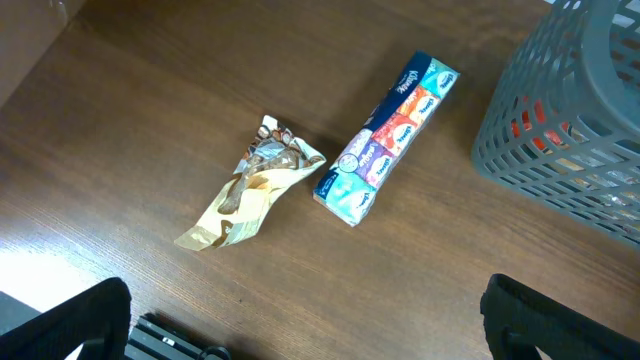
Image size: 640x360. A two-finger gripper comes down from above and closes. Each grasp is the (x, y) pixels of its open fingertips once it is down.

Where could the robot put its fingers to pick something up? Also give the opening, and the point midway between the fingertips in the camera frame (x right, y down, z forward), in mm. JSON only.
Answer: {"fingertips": [[359, 119], [411, 154]], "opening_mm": 90, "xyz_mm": [92, -63, 470]}

